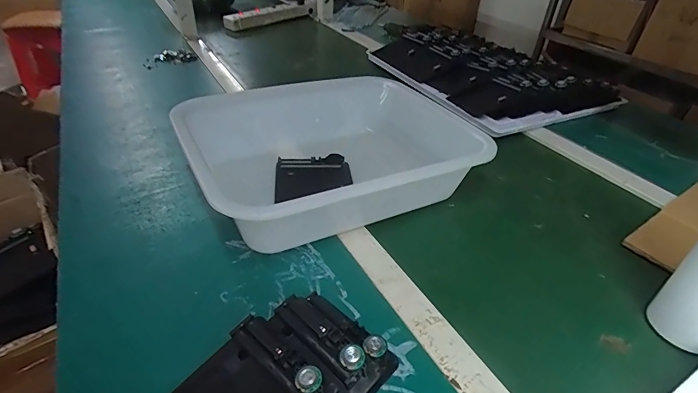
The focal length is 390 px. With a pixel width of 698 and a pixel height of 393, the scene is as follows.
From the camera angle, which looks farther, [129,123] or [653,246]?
[129,123]

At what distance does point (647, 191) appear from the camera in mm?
586

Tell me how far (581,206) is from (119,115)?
0.830 metres

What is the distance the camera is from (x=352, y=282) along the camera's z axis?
430 mm

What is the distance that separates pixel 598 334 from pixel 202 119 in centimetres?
52.2

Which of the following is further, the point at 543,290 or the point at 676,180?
the point at 676,180

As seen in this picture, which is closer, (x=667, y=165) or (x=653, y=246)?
(x=653, y=246)

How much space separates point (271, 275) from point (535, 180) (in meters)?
0.432

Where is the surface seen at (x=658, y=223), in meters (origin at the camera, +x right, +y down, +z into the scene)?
(0.409, 0.036, 0.519)

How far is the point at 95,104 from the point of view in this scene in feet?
2.403

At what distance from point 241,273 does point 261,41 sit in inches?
36.21

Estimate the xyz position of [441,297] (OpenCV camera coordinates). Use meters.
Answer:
(0.100, 0.109, 0.426)

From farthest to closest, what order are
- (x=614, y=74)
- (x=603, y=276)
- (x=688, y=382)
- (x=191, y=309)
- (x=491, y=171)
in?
(x=614, y=74), (x=491, y=171), (x=603, y=276), (x=191, y=309), (x=688, y=382)

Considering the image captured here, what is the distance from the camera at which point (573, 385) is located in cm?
35.5

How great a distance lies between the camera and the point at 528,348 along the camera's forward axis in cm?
39.1

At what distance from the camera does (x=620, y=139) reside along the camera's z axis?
2.373ft

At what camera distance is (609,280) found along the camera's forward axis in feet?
1.495

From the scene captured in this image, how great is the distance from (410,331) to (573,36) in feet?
6.752

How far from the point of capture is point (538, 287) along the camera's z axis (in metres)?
0.452

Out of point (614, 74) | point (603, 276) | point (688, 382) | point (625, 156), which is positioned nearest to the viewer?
point (688, 382)

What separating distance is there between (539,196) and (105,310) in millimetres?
584

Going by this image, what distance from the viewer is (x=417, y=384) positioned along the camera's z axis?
0.344m

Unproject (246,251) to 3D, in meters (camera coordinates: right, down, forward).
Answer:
(-0.121, 0.065, 0.462)
